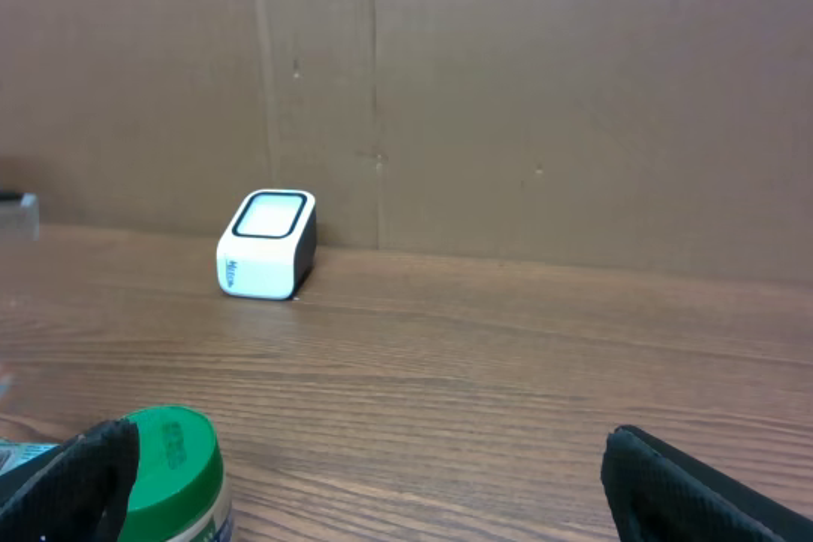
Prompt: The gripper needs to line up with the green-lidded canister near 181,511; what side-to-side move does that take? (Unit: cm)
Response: Left: 8 centimetres.

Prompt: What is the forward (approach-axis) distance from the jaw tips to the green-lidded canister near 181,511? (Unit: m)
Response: 0.07 metres.

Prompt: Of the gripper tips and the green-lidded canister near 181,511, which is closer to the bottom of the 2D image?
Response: The green-lidded canister near 181,511.

